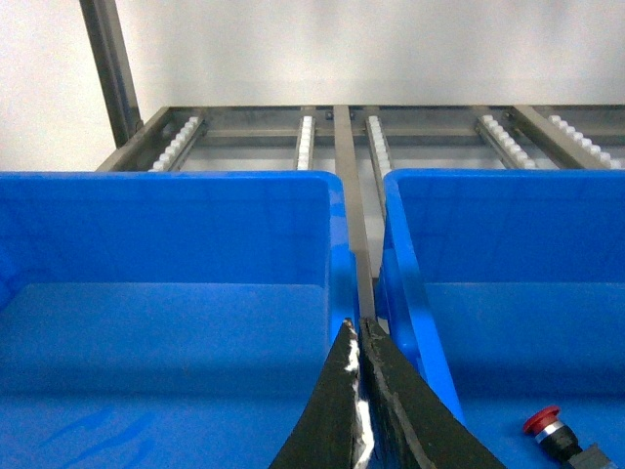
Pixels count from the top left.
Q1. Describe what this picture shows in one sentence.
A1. Two blue open bins sit side by side in front of a metal rack with roller tracks, with a dark gripper reaching in from the bottom and a small dark object with a red end in the right bin.

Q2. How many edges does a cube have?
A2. A cube has 12 edges.

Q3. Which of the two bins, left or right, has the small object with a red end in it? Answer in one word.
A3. Right

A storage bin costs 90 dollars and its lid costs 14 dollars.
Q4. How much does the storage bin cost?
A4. The storage bin costs 90 dollars.

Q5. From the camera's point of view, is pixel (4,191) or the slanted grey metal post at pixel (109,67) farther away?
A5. the slanted grey metal post at pixel (109,67)

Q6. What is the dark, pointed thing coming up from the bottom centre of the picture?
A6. It is part of the robot's or hand-held gripper.

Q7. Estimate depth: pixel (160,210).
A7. about 16.8 in

